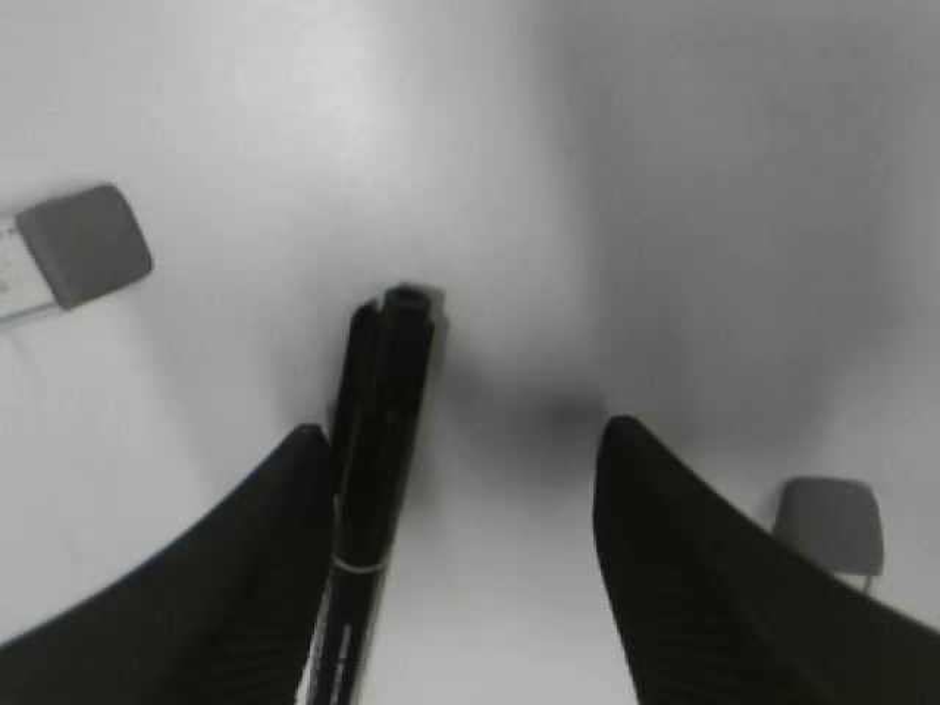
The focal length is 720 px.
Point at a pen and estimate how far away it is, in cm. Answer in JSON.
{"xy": [389, 337], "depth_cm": 11.3}
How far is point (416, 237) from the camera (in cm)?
11.3
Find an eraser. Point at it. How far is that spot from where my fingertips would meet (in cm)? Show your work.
Where the fingertips would meet: at (466, 476), depth ≈ 12.1 cm
Eraser: at (74, 250), depth ≈ 10.5 cm
Ahead = object depth − fingertip depth = 10.5 − 12.1 = -1.6 cm
Right of the fingertips ≈ -5.7 cm
Down from the fingertips ≈ -3.6 cm
Straight-line distance = √(ahead² + right² + down²) = √((-1.6)² + (-5.7)² + (-3.6)²) = 6.9 cm
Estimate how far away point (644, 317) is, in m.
0.118
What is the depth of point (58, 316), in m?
0.119
